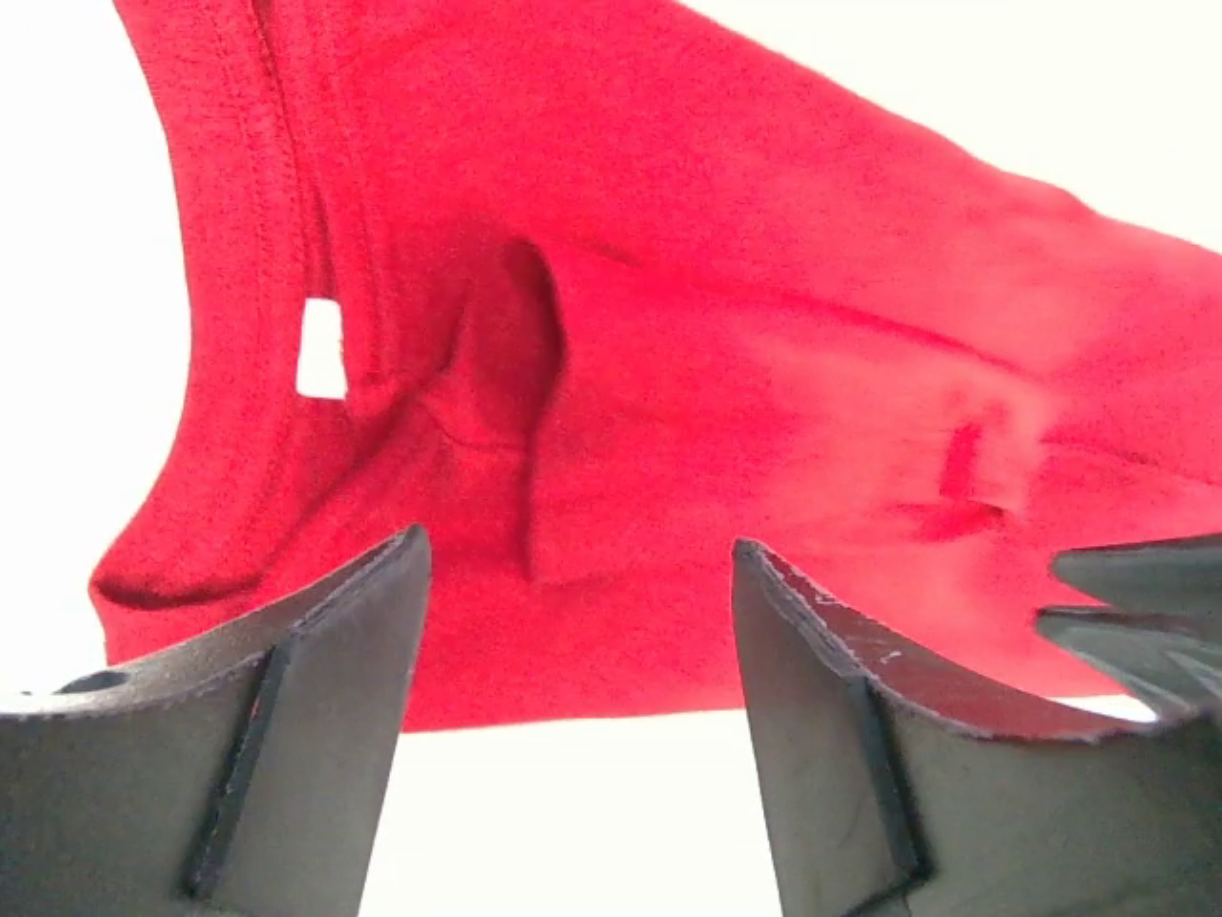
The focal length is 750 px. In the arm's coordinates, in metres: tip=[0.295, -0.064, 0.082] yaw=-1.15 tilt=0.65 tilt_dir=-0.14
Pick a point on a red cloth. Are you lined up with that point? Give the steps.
Red cloth: pixel (676, 300)
Spot straight below the gripper: (499, 452)
Offset right in the image ≈ 0.053 m
Offset up in the image ≈ 0.040 m
Image right, in the arm's axes = (cos(yaw), sin(yaw)) = (cos(-1.15), sin(-1.15)) = (0.408, -0.913)
Image up, in the arm's axes = (-sin(yaw), cos(yaw)) = (0.913, 0.408)
Move = offset right × image right + offset up × image up = 0.053 × (0.408, -0.913) + 0.040 × (0.913, 0.408) = (0.058, -0.032) m
Goal = tip + move = (0.295, -0.064) + (0.058, -0.032) = (0.353, -0.096) m
Length of the move = √(0.058² + (-0.032)²) = 0.066 m
Lined up (within 0.02 m)? 0.066 ≥ 0.02, so no
